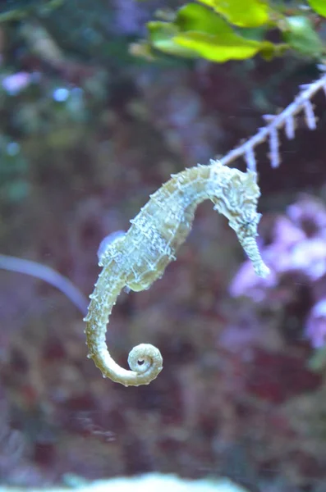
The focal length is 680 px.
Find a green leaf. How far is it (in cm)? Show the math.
Pixel: (207, 38)
Edges: (148, 26), (281, 51)
Size in the image = sqrt((281 - 148)^2 + (51 - 26)^2) = 135 px
Real size: about 4.3 cm
Depth = focal length * real size / size in the image = 680 * 4.3 / 135 = 21.7 cm
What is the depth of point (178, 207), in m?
0.160
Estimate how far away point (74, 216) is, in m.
0.292
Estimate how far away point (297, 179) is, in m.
0.254
